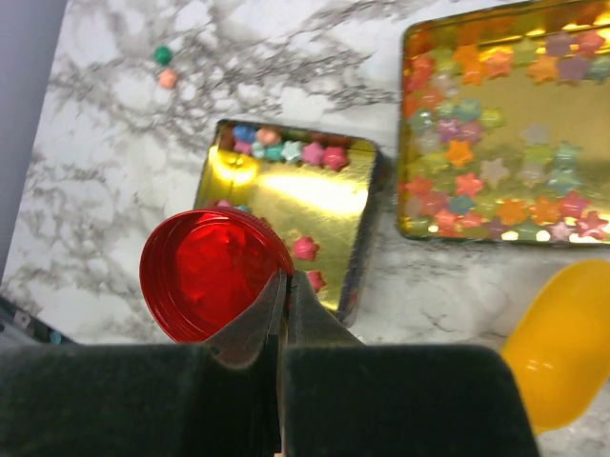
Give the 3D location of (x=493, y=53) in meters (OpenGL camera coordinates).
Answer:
(0.154, 0.148, -0.308)

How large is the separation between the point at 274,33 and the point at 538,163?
0.975 ft

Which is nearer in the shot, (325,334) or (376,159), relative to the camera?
(325,334)

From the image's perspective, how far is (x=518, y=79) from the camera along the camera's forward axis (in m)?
0.301

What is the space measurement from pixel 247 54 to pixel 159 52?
0.127 meters

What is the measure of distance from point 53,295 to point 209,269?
504 millimetres

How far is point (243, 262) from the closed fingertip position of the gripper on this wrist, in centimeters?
2.2

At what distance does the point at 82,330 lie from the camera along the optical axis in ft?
1.651

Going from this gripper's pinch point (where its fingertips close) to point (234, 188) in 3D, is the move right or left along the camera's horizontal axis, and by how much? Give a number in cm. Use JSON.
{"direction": "left", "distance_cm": 7.4}

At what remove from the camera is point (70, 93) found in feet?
1.807

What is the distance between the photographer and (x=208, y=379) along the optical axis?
0.130ft

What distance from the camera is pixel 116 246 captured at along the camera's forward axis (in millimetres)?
486

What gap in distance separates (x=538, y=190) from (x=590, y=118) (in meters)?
0.065

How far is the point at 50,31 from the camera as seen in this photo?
0.595 metres

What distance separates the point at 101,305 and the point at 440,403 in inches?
21.58

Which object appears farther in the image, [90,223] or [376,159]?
[90,223]

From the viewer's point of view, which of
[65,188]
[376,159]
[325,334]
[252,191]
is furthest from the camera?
[65,188]

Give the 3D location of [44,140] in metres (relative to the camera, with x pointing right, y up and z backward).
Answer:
(-0.406, 0.140, -0.568)

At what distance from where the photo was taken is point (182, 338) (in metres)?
0.154

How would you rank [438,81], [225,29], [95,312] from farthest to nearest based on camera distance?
[95,312], [225,29], [438,81]

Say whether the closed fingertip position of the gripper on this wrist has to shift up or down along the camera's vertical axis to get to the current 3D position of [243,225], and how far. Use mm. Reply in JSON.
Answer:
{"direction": "up", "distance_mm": 22}

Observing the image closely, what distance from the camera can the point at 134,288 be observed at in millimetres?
468

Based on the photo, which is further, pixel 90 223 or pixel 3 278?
pixel 3 278

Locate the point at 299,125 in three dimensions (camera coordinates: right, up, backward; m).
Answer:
(-0.009, 0.110, -0.388)

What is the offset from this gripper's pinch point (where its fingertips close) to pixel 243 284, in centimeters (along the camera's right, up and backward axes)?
(-2.1, -0.2, -0.5)

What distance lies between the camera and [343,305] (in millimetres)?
303
